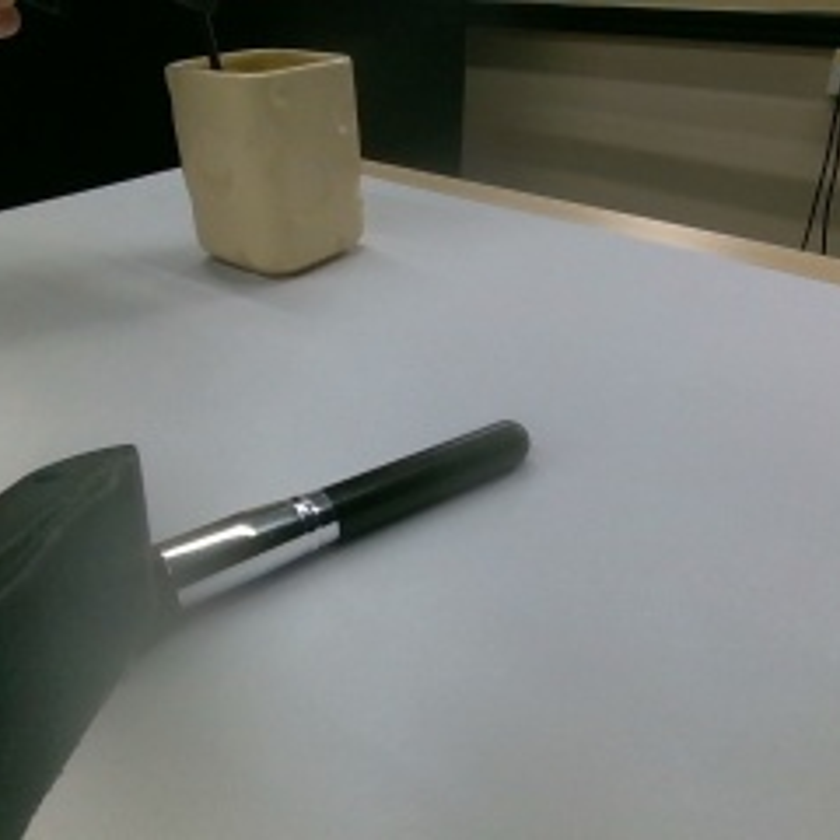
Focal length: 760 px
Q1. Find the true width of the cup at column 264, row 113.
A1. roughly 9.5 centimetres

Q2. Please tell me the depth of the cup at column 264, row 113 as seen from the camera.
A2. roughly 38.1 centimetres

